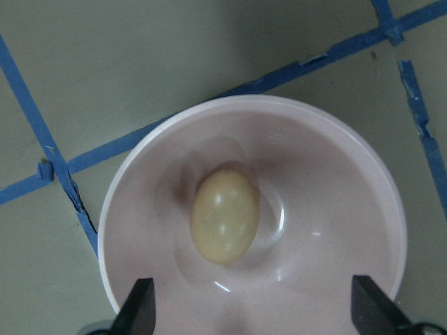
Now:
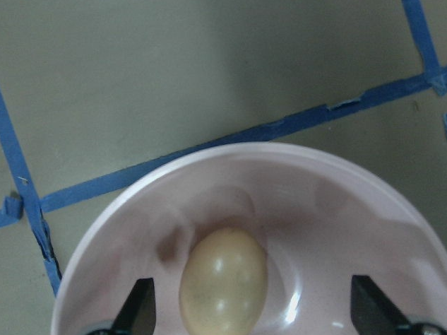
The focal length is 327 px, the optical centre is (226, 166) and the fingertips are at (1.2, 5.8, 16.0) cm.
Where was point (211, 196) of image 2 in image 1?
[208, 146]
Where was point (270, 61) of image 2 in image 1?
[248, 27]
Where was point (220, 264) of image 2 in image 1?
[220, 197]
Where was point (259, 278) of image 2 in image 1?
[251, 206]
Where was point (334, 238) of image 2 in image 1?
[311, 172]
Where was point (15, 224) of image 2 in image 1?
[48, 185]
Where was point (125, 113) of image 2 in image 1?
[128, 84]
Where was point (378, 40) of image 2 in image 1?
[339, 1]
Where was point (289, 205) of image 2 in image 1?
[273, 148]
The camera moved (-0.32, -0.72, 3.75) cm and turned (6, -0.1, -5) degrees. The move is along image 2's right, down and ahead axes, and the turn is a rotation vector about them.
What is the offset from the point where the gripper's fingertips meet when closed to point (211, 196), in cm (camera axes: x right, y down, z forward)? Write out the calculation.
In image 1: (208, 146)
Lens distortion: small
Corrected for the turn = (208, 146) rotated by (-6, 0.1, 5) degrees = (209, 179)
Disparity in y = 179 - 196 = -17 px
Pixels from centre = 179 - 166 = 13 px
Depth = (focal length * move down - pixels from centre * move ahead) / disparity = (327 * (-0.72) - 13 * 3.75) / (-17) = (-235.44 - 48.75) / (-17) = -284.19 / (-17) = 16.7 cm
Right of the camera = (x - centre x) * depth / focal length = (211 - 226) * 16.7 / 327 = -0.8 cm
Down from the camera = (y - centre y) * depth / focal length = (196 - 166) * 16.7 / 327 = 1.5 cm
From the fingertips = (right, down, depth) - fingertips = (-0.8, 1.5, 16.7) - (1.2, 5.8, 16.0) = (-2.0, -4.3, 0.7) cm
Would closing now pinch that exact spot? no
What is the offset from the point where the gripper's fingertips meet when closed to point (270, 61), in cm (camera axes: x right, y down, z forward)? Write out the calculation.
In image 1: (248, 27)
Lens distortion: small
Corrected for the turn = (248, 27) rotated by (-6, 0.1, 5) degrees = (258, 68)
Disparity in x = 258 - 270 = -12 px
Pixels from centre = 258 - 226 = 32 px
Depth = (focal length * move right - pixels from centre * move ahead) / disparity = (327 * (-0.32) - 32 * 3.75) / (-12) = (-104.64 - 120) / (-12) = -224.64 / (-12) = 18.7 cm
Right of the camera = (x - centre x) * depth / focal length = (270 - 226) * 18.7 / 327 = 2.5 cm
Down from the camera = (y - centre y) * depth / focal length = (61 - 166) * 18.7 / 327 = -6.0 cm
From the fingertips = (right, down, depth) - fingertips = (2.5, -6.0, 18.7) - (1.2, 5.8, 16.0) = (1.3, -11.8, 2.7) cm
Would closing now pinch that exact spot? no
